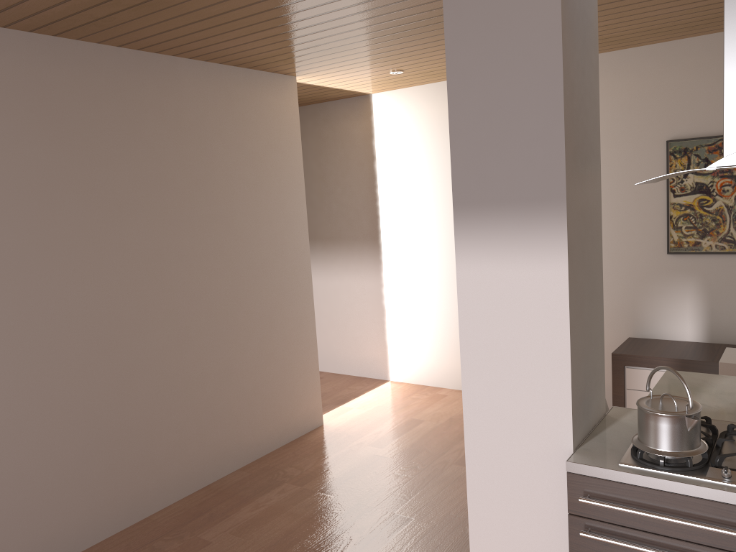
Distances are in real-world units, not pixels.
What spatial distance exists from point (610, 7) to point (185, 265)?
2842mm

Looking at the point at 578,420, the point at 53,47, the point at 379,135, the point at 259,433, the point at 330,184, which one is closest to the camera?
the point at 578,420

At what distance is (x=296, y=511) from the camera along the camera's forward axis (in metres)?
3.71

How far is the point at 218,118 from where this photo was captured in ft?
13.6

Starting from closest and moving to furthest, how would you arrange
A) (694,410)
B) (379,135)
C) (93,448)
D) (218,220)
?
1. (694,410)
2. (93,448)
3. (218,220)
4. (379,135)

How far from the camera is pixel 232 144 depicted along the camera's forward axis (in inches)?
167

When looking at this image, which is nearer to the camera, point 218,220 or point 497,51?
point 497,51

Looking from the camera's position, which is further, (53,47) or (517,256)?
(53,47)

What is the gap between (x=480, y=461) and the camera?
7.61ft

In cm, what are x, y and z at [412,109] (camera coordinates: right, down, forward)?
(39, -146, 560)

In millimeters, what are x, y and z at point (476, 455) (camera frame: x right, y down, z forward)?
(395, 655, 2327)

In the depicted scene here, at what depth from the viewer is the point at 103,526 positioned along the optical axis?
3.53m

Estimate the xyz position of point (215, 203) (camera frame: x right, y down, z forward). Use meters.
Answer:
(-0.99, -0.47, 4.13)

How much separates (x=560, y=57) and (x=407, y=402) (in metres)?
3.96

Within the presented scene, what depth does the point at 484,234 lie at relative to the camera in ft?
7.17

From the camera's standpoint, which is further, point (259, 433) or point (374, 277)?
point (374, 277)

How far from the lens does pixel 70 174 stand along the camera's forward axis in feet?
10.9

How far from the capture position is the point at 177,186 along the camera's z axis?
389 cm

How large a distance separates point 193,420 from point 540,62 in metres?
3.05

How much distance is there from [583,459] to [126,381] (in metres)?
2.60

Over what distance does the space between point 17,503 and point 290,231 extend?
244cm

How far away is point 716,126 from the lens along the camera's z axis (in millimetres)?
4288

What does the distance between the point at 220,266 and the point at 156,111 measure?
104cm
